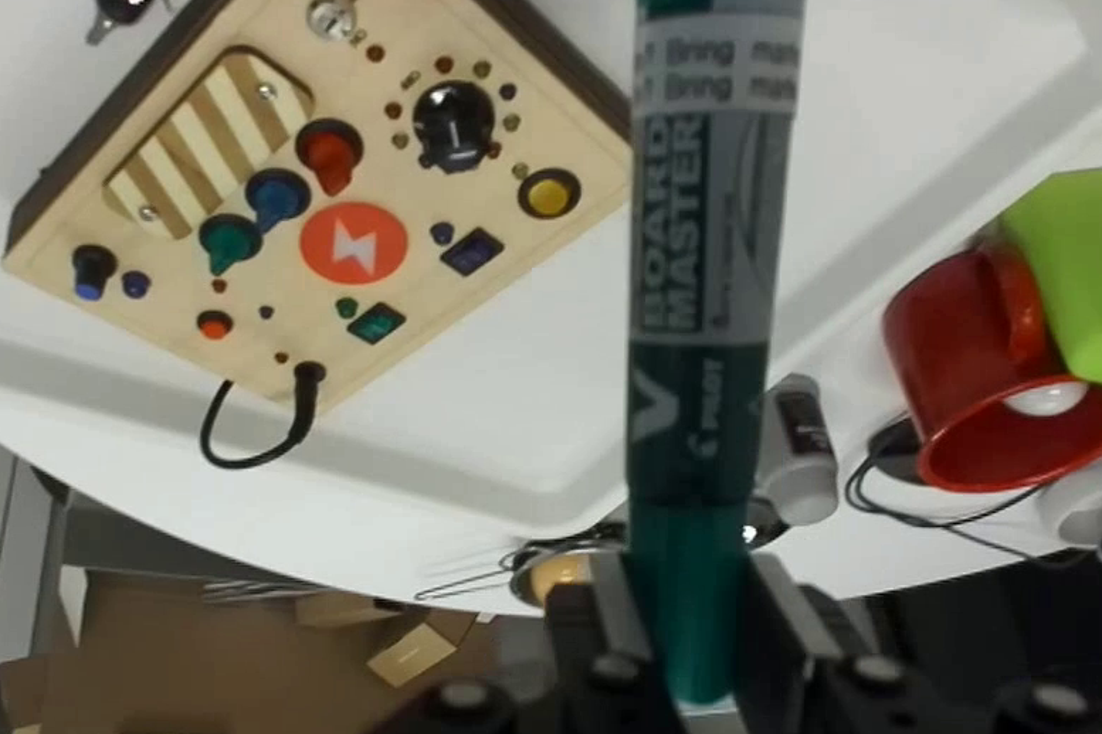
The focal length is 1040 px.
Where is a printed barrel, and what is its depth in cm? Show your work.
Location: (708, 267)
Opposite edges: (629, 342), (768, 351)
Apparent span = √((768 - 629)² + (351 - 342)²) = 139 px
True span ≈ 1.9 cm
Depth = focal length × true span / apparent span = 1040 × 1.9 / 139 = 14.2 cm
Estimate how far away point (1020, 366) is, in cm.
42.1
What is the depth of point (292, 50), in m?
0.32
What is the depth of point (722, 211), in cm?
13.5
